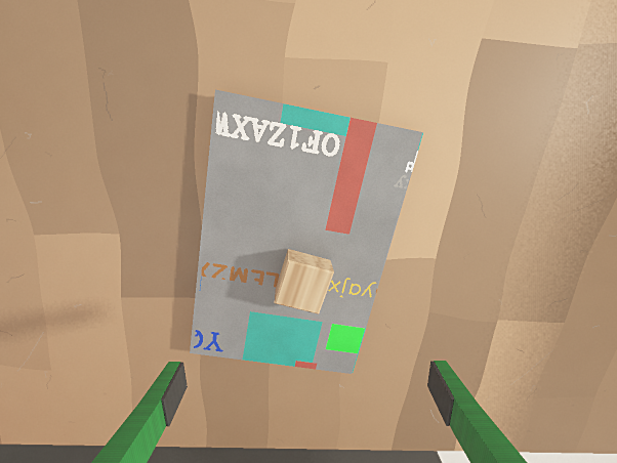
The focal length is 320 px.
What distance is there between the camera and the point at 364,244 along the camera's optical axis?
7.95 inches

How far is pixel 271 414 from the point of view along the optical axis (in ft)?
0.83

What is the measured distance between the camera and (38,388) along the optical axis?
0.23 m

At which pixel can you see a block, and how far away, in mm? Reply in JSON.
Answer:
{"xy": [303, 282], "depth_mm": 186}

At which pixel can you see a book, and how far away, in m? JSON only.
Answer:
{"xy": [298, 207], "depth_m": 0.192}

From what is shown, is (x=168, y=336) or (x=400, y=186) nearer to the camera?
(x=400, y=186)

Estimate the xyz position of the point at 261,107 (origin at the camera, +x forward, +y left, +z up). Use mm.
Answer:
(173, 25, 67)

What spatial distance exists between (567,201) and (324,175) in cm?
16.0

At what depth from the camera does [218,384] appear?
24.2cm

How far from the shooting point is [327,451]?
0.61 meters

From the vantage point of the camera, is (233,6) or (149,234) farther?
(149,234)

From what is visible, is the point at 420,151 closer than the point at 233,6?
No

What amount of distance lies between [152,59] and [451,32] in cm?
16.2

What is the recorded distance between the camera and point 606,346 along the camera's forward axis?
250mm

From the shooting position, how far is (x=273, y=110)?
0.17m

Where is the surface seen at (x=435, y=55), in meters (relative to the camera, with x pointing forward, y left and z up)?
(0.179, -0.070, 0.097)

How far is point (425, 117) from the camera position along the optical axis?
18.9cm

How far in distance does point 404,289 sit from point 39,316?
0.823 feet

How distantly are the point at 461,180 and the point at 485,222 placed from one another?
0.03 m
